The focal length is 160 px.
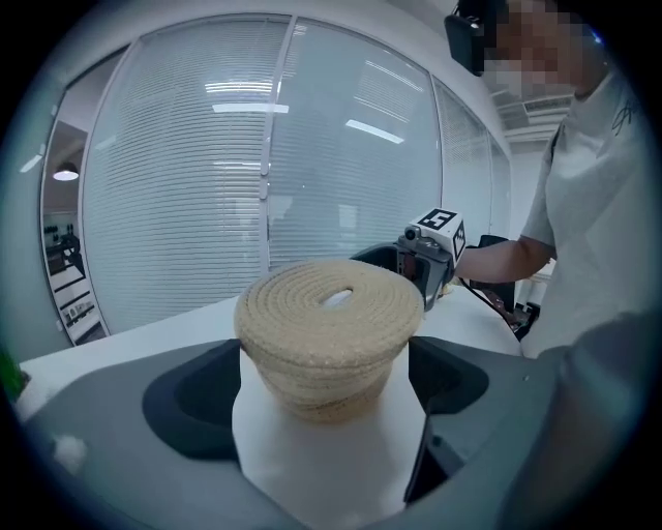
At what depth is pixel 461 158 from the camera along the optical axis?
3.027 feet

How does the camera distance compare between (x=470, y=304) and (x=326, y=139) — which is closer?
(x=470, y=304)

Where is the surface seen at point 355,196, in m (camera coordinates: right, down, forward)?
(0.112, -0.326, 0.704)

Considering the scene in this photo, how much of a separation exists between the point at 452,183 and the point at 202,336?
1521mm

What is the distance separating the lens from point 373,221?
2.527ft

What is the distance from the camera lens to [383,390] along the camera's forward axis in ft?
0.490

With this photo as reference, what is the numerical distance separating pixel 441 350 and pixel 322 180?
2.334 ft

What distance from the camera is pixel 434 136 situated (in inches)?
30.61

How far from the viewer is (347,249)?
29.91 inches

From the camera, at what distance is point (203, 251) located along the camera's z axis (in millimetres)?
541

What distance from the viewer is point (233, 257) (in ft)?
1.941

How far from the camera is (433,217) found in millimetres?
236

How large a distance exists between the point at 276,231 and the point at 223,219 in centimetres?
22.3

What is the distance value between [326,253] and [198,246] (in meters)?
0.565

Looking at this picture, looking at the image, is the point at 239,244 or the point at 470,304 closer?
the point at 470,304

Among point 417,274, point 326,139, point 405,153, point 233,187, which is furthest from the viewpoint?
point 405,153

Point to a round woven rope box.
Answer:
(329, 341)

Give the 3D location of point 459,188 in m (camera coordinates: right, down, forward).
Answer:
(1.025, -0.605, 0.970)
